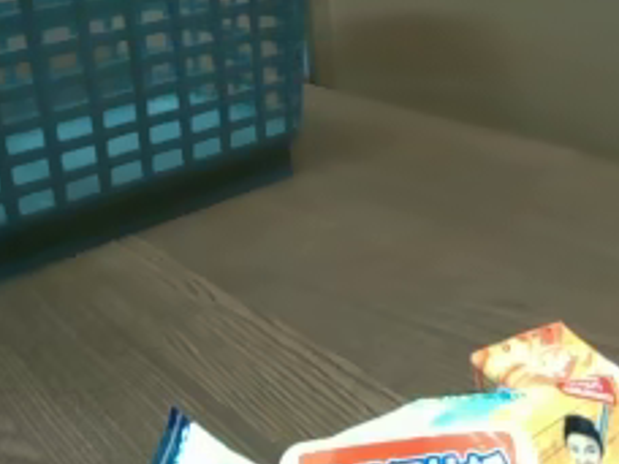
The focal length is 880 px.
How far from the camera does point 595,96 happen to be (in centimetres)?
77.4

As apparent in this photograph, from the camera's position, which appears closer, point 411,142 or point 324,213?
point 324,213

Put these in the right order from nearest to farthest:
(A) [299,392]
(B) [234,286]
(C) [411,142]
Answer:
(A) [299,392]
(B) [234,286]
(C) [411,142]

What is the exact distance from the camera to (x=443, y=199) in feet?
2.323

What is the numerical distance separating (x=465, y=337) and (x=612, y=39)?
37.1cm

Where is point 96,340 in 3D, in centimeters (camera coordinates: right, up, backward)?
(-12.9, -6.6, -53.8)

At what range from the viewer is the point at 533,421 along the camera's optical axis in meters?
0.331

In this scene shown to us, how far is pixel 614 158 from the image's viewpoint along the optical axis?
30.09 inches

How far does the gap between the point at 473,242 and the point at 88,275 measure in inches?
10.82

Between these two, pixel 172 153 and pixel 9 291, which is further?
pixel 172 153

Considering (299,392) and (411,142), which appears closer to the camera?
(299,392)

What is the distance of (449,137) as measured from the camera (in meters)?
0.863

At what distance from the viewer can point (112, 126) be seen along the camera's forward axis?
2.125 ft

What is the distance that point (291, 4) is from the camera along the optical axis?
0.722 meters

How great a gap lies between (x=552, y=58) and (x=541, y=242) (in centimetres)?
26.0

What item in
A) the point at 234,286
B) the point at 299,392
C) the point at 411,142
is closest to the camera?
the point at 299,392

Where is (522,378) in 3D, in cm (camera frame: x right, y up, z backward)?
(10.0, -6.8, -40.7)

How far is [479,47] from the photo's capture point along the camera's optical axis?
2.883 ft

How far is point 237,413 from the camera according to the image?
0.453m

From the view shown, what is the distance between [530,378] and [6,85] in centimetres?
38.6

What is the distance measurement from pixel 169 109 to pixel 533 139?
354 millimetres

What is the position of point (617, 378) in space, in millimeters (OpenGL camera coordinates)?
(130, -62, -366)

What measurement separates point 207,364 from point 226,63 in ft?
0.934
